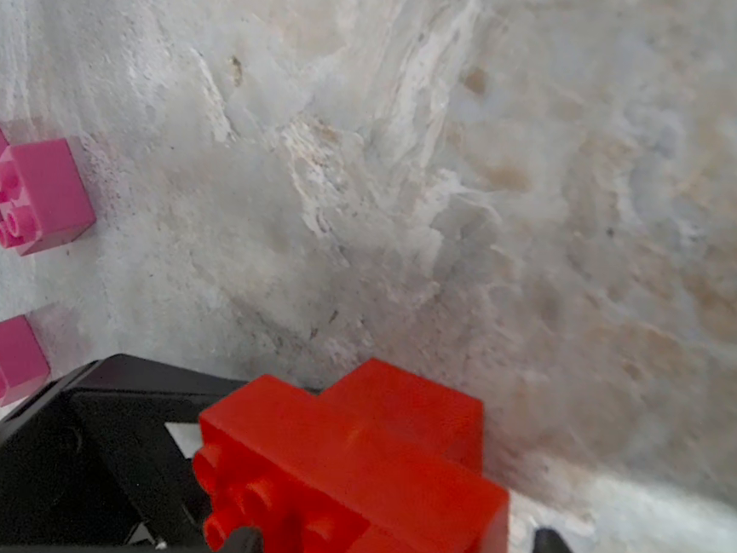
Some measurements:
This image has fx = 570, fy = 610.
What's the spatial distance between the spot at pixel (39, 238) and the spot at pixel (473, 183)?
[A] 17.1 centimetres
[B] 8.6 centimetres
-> [A] 17.1 centimetres
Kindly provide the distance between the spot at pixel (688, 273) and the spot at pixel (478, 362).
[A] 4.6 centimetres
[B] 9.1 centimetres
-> [A] 4.6 centimetres
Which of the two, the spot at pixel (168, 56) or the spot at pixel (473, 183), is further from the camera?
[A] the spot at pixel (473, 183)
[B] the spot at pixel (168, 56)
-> [B] the spot at pixel (168, 56)
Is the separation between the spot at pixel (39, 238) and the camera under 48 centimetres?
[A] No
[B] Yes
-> [B] Yes
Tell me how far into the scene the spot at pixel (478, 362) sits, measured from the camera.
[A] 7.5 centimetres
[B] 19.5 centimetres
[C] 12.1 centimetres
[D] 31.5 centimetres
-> [C] 12.1 centimetres
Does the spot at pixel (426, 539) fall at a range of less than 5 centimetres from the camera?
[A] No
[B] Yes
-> [A] No
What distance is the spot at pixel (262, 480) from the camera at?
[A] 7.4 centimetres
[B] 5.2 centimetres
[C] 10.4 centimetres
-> [C] 10.4 centimetres
